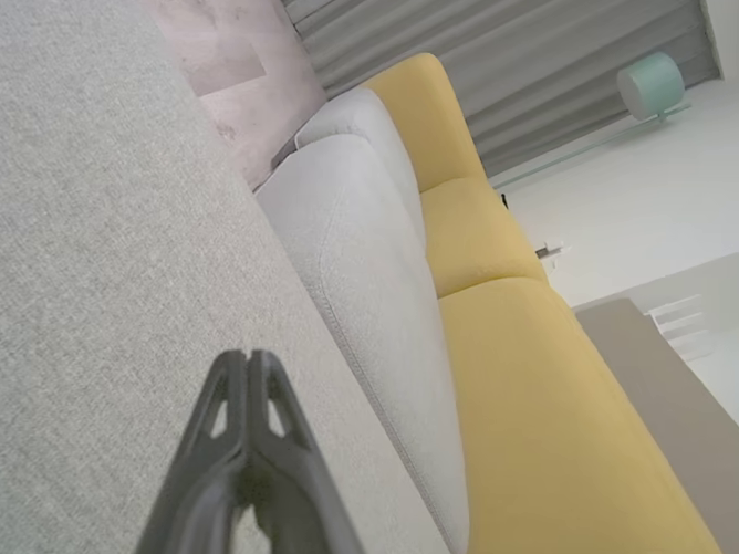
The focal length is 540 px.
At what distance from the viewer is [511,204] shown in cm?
316.0

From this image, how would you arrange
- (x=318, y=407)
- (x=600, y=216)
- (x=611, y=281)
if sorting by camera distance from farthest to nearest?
(x=600, y=216), (x=611, y=281), (x=318, y=407)

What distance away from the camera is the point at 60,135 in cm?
19.5

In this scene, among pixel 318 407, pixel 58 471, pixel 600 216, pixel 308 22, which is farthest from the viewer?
pixel 308 22

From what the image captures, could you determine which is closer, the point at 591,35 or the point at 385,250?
the point at 385,250

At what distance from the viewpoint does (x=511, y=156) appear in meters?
3.727

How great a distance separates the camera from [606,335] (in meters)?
1.836

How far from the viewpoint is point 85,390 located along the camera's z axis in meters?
0.157

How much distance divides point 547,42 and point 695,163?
1.231m

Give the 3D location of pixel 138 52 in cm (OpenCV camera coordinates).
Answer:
(-13.2, -13.2, 30.3)

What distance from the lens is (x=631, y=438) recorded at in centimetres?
105.6

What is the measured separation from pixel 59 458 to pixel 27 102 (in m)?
0.134

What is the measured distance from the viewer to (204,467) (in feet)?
0.228

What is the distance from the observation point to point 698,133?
9.726ft

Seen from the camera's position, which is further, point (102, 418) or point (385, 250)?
point (385, 250)

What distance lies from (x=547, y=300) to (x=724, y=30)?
267.5 centimetres

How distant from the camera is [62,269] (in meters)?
0.168

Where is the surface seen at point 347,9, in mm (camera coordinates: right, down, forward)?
(-141, -1586, 3378)

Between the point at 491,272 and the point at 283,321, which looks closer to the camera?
the point at 283,321

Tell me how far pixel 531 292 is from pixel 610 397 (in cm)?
49.8

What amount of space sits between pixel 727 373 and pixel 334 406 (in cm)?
187.8

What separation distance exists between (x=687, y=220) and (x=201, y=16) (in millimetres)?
1858

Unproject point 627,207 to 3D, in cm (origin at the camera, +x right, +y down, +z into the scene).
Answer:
(104.6, -28.1, 254.6)
